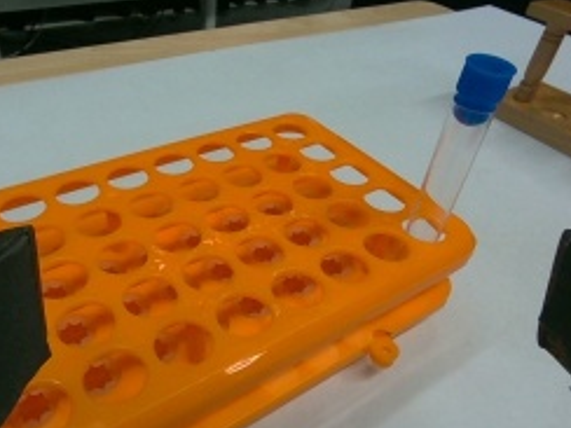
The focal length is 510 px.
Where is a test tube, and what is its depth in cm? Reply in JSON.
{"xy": [490, 71], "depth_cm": 16.1}
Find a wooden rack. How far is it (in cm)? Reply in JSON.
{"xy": [544, 111], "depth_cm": 38.5}
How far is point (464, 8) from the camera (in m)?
1.201
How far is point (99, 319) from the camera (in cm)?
16.5
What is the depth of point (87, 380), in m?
0.148
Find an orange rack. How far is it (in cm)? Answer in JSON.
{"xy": [237, 272], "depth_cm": 18.2}
